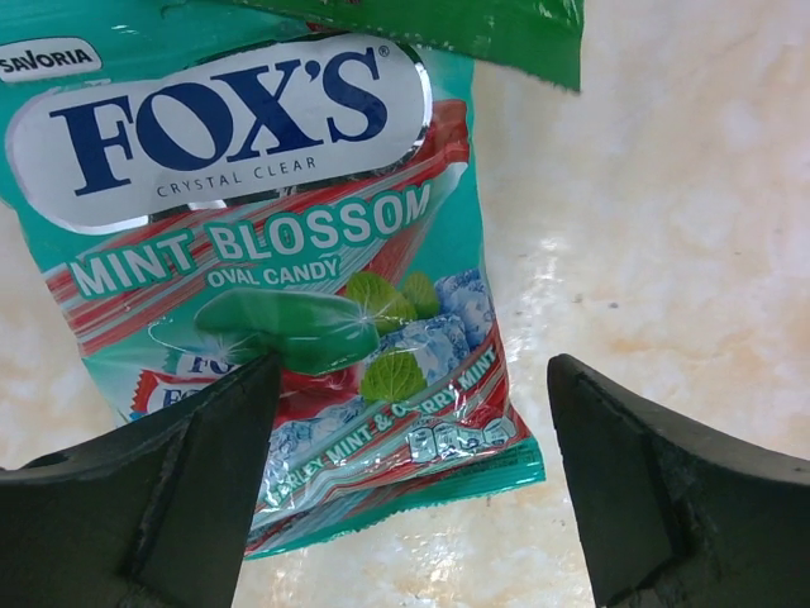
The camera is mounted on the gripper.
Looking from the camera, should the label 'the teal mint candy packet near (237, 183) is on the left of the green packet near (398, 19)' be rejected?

no

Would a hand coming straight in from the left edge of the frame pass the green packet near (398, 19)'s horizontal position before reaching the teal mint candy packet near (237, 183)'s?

no

